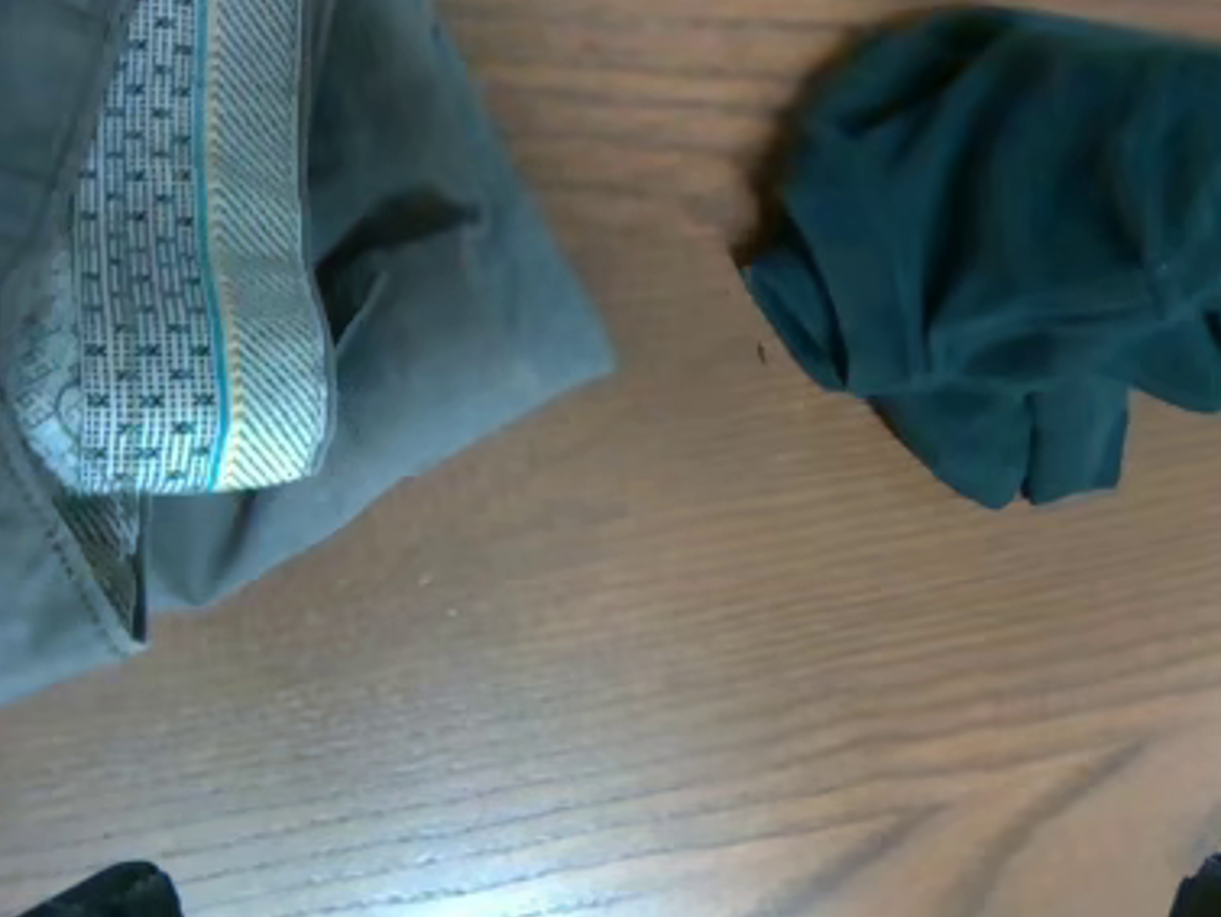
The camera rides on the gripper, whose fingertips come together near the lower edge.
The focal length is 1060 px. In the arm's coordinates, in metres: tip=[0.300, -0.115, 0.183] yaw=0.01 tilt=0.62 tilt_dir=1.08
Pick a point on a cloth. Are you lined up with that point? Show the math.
Cloth: pixel (1080, 196)
Where the gripper would land, going straight down: (438, 724)
Error right in the picture ~ 0.160 m
Error up in the picture ~ 0.143 m
Picture right, in the arm's axes = (cos(yaw), sin(yaw)) = (cos(0.01), sin(0.01)) = (1.000, 0.010)
Picture up, in the arm's axes = (-sin(yaw), cos(yaw)) = (-0.010, 1.000)
Move = error right * picture right + error up * picture up = 0.160 * (1.000, 0.010) + 0.143 * (-0.010, 1.000) = (0.159, 0.145) m
Goal = tip + move = (0.300, -0.115) + (0.159, 0.145) = (0.459, 0.030) m
Length of the move = sqrt(0.159**2 + 0.145**2) = 0.215 m
Lined up (within 0.02 m)? 0.215 >= 0.02, so no
